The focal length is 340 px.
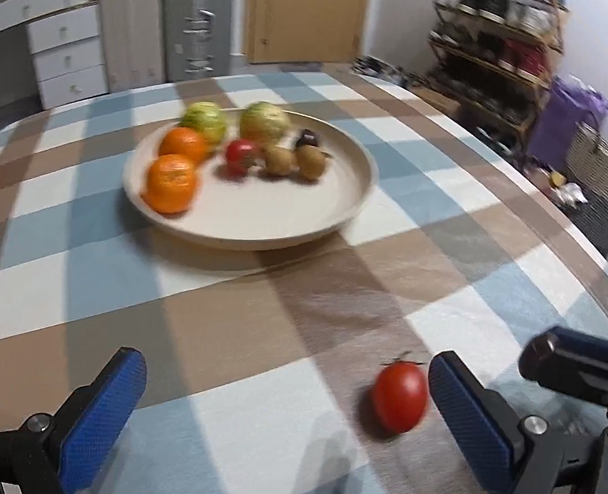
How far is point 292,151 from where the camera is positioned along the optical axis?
1.072 ft

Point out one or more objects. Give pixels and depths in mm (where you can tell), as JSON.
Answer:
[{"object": "round beige plate", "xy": [296, 232]}, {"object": "shoe rack", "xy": [500, 39], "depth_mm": 1333}]

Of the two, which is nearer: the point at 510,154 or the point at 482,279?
the point at 482,279

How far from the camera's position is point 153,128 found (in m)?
0.37

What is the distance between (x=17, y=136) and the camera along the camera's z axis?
350 millimetres

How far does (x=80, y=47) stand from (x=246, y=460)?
6.155 ft

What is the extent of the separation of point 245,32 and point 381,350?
8.527ft

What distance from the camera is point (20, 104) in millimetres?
1512

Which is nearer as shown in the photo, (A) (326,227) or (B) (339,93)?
(A) (326,227)

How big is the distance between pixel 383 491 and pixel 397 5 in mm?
3030

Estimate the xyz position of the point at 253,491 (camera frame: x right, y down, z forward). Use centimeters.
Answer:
(-2.3, 11.6, 12.9)

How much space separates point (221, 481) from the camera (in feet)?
0.43

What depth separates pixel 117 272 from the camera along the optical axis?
0.21 m

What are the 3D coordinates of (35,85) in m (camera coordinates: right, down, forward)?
(-1.755, -1.087, 1.512)

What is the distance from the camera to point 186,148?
10.50 inches

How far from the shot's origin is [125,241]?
0.760 ft

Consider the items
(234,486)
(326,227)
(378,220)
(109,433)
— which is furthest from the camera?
(378,220)

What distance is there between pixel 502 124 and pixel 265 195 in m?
1.70
